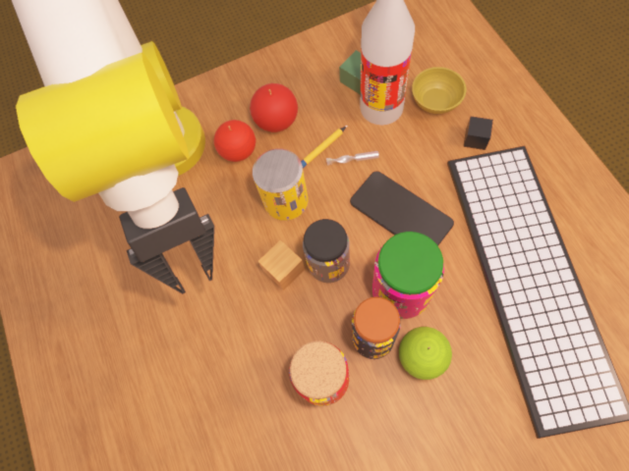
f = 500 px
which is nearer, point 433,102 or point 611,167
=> point 433,102
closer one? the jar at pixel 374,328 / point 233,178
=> jar at pixel 374,328
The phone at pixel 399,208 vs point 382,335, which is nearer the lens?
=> point 382,335
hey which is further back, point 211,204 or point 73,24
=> point 211,204
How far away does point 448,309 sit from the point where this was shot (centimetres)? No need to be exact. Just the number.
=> 75
